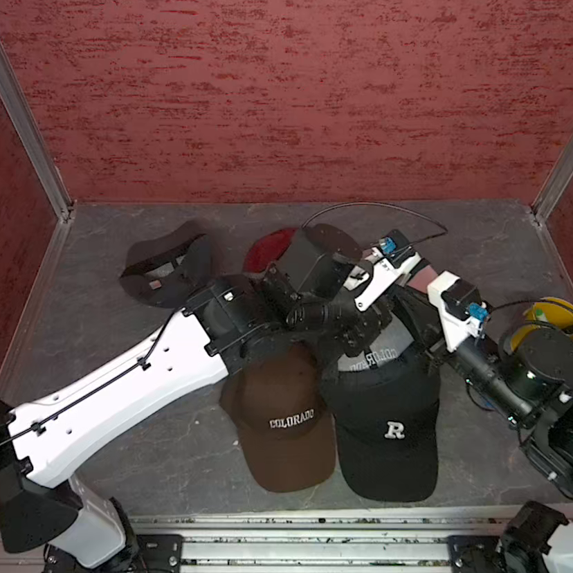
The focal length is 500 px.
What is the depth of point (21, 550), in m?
0.445
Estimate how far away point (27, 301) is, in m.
1.114
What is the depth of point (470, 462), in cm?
85.4
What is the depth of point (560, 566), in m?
0.616
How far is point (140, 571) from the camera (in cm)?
73.9
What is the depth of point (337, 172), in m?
1.184
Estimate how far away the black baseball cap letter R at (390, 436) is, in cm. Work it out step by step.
Physical size ≈ 18.0 cm
Endpoints: (339, 436), (441, 436)
Size in pixels = 441 - 339 = 102 px
Distance = focal length * physical size / size in pixels = 500 * 18.0 / 102 = 88.2 cm
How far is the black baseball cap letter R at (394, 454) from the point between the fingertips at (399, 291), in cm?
34.9
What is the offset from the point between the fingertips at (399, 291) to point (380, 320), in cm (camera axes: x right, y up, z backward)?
-4.5, -2.4, 9.7
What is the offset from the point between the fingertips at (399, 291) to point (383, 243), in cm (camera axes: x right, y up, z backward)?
-4.7, 6.1, 12.7
